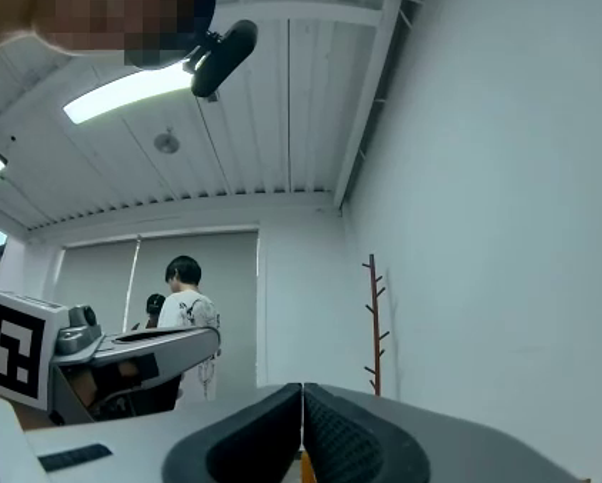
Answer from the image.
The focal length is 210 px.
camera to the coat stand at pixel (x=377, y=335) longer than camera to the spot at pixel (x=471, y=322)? yes
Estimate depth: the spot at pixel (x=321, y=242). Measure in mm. 2508 mm from the camera.
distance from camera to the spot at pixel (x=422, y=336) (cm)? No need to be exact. The depth is 104 cm.
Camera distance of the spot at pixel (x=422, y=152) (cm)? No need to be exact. The spot at pixel (x=422, y=152) sits about 111 cm away.
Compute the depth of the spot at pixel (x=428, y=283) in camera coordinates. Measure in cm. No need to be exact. I'd estimate 105 cm.
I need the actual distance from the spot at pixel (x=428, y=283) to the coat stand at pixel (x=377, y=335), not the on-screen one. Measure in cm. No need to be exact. They're about 51 cm apart.
